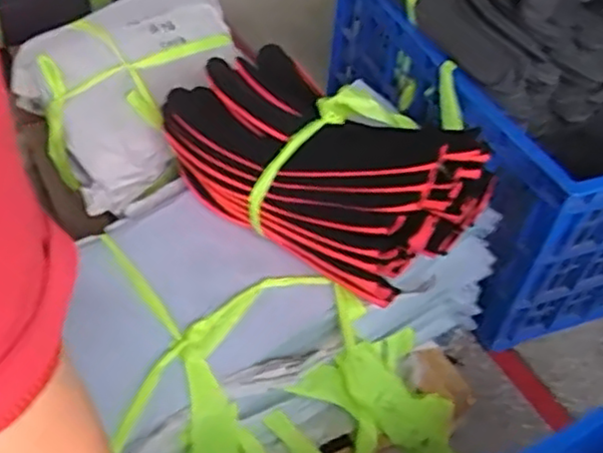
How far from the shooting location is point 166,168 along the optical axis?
117.7 cm

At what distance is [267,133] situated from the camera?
1.041 m

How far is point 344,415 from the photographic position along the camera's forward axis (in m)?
1.057

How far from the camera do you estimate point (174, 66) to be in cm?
116.6

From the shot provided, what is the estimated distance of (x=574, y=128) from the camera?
1406mm

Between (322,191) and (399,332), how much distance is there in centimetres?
27.3

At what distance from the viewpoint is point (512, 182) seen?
1.112 metres

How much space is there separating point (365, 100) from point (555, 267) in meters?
0.431

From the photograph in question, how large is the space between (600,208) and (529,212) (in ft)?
0.329

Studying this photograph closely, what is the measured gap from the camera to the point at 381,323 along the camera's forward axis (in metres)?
1.039

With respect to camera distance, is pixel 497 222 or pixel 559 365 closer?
pixel 497 222

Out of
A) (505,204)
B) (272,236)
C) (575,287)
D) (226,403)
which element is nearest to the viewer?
(226,403)

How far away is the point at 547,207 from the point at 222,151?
501 mm

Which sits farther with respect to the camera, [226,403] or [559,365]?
[559,365]

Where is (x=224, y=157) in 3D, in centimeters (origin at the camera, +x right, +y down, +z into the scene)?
(-11.4, -10.3, 102.0)

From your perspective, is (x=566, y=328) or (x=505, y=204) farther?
(x=566, y=328)

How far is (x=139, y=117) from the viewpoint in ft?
3.912

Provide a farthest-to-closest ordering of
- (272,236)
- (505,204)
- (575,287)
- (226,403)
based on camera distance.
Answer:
(575,287) > (505,204) > (272,236) > (226,403)

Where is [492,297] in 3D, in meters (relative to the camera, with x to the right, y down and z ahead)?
(0.344, 0.129, 1.272)

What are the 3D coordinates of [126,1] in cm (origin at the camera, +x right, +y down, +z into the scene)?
(-33.4, -42.8, 129.8)

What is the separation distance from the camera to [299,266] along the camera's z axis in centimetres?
103.3

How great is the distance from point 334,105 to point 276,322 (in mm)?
347

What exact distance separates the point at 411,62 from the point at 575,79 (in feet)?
0.940
